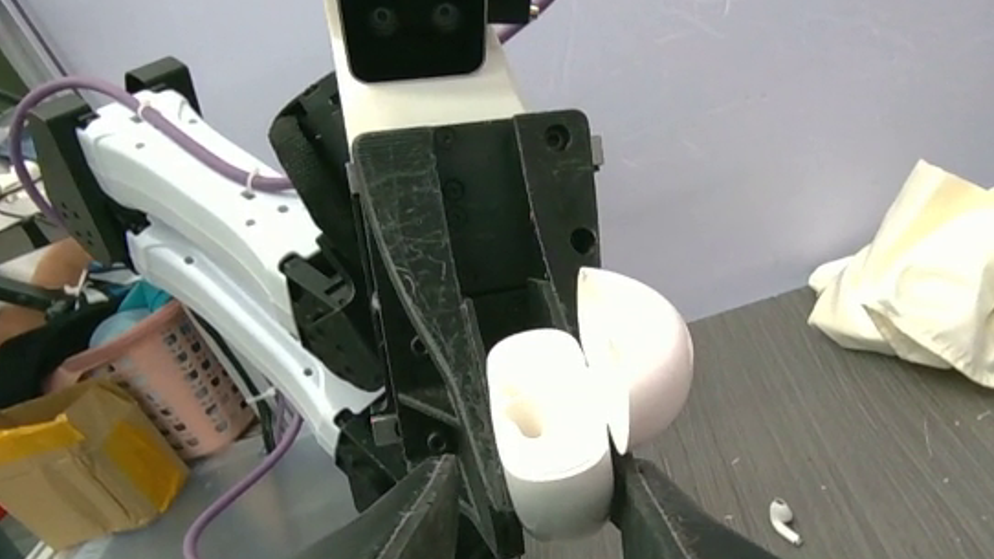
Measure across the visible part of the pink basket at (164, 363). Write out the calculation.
Actual size: about 15.7 cm
Edge pixels: (110, 343), (191, 459)
Size in pixels = sqrt((191 - 110)^2 + (459 - 343)^2) = 141 px
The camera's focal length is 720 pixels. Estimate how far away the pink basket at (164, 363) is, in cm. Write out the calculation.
Depth = focal length * actual size / size in pixels = 720 * 15.7 / 141 = 80.2 cm
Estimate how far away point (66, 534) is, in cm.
75.3
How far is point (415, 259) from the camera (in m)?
0.190
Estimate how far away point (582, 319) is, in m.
0.152
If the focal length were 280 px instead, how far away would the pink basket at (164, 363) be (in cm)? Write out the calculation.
Depth = focal length * actual size / size in pixels = 280 * 15.7 / 141 = 31.2 cm
